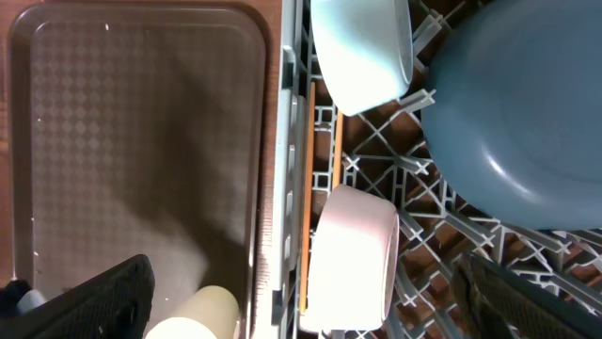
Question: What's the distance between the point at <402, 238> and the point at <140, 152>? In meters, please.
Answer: ~0.307 meters.

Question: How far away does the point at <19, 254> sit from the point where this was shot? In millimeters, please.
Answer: ~381 millimeters.

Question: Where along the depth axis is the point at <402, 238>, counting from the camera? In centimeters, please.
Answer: ~32.3 centimeters.

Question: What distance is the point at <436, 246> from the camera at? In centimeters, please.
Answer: ~32.0 centimeters.

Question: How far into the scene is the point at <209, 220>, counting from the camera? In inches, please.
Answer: ~13.7 inches.

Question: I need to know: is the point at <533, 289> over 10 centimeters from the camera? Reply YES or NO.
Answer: NO.

